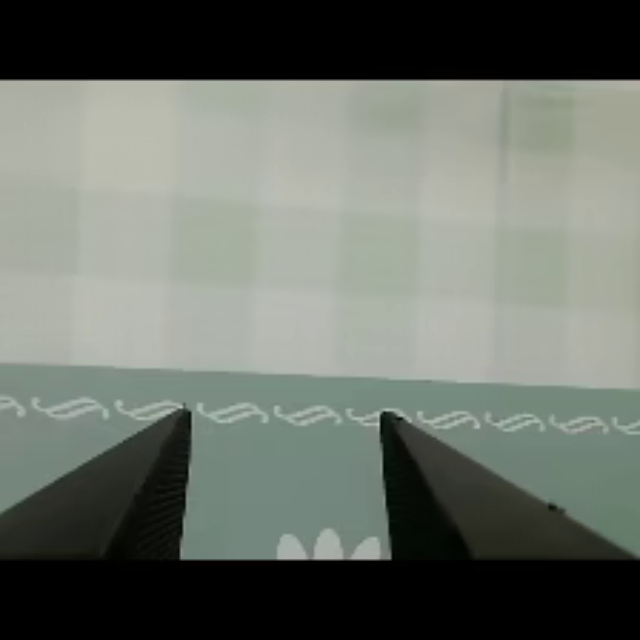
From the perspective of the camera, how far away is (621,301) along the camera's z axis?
1.168ft

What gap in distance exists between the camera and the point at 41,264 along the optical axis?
11.85 inches

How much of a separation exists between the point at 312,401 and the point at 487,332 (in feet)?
0.310

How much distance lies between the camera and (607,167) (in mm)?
356

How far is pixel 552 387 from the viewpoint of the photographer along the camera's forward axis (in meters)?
0.348

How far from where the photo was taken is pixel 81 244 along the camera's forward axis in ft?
1.000

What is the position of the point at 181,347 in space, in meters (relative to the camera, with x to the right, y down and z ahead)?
(-0.053, 0.007, 0.312)

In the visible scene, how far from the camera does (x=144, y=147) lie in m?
0.311

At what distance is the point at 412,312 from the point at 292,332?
6.0 centimetres

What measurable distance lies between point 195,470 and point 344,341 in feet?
0.299

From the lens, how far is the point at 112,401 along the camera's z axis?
305 mm

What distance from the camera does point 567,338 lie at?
1.147ft

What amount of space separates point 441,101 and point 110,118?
0.159m

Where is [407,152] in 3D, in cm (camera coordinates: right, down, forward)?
(5.3, -8.7, 33.5)

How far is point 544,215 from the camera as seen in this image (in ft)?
1.146

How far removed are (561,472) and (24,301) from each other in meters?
0.271

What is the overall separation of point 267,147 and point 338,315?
8.6 centimetres

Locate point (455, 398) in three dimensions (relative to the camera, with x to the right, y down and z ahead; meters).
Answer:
(0.077, 0.033, 0.337)
